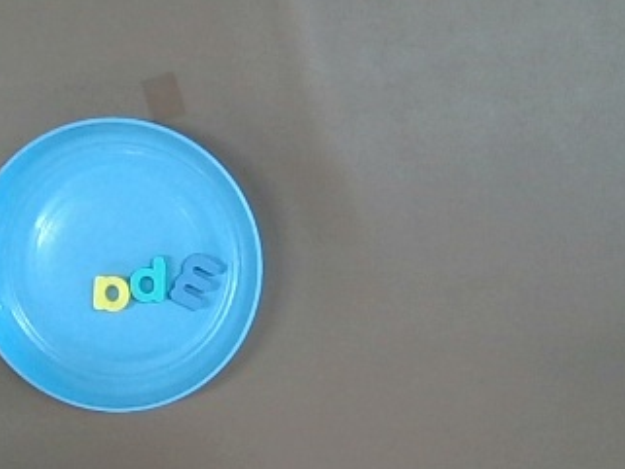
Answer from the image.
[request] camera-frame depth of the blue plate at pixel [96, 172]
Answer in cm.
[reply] Around 51 centimeters.
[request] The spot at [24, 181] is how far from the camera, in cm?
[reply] The camera is 50 centimeters from the spot at [24, 181].
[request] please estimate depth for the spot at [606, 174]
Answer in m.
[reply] 0.55 meters, roughly.
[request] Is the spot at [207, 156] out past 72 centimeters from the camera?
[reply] No.
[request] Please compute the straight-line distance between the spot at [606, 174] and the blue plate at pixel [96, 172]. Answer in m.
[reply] ~0.35 meters
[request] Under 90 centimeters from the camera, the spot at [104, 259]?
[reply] Yes.
